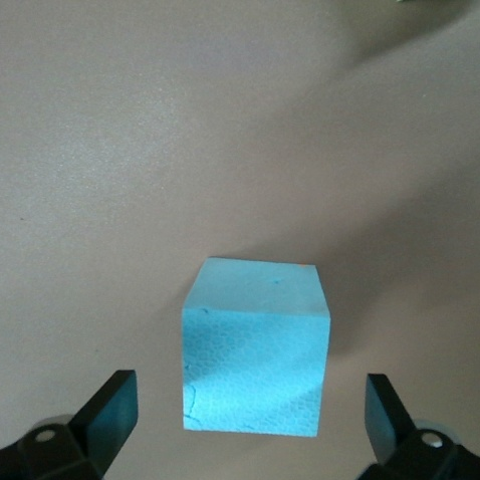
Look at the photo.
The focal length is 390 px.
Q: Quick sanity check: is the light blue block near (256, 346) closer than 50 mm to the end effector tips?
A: Yep
